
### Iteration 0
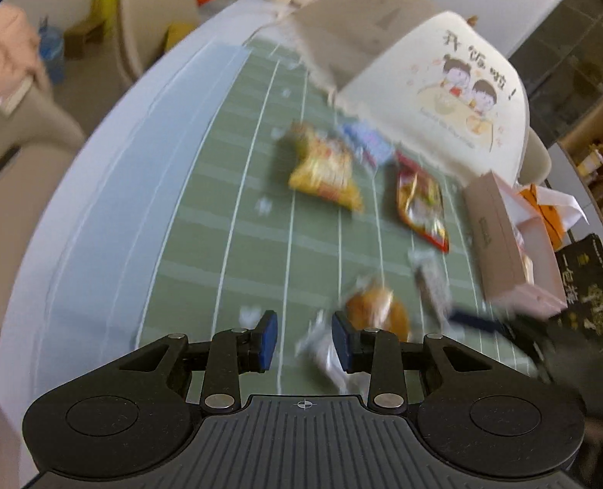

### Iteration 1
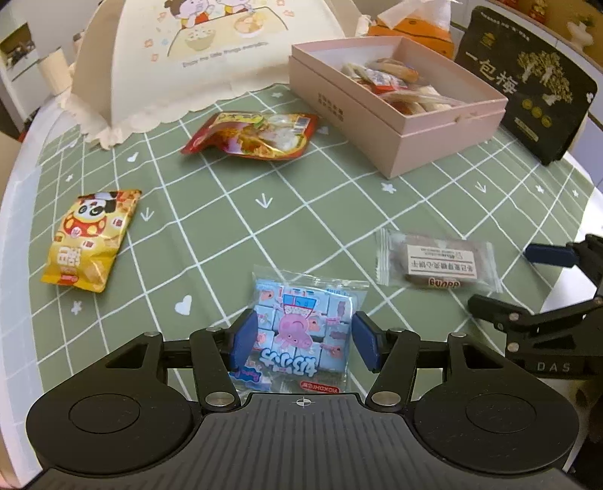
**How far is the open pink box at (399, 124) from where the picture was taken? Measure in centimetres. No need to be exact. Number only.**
20

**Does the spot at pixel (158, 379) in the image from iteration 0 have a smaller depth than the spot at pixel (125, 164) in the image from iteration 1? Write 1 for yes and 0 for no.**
1

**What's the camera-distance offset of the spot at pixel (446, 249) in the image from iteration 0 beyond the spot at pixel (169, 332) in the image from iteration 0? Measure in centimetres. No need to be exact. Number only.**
15

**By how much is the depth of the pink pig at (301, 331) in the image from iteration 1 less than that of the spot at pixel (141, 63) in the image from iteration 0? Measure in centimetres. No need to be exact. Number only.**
50

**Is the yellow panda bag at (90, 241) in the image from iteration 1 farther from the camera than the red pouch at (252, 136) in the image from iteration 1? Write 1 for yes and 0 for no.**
0

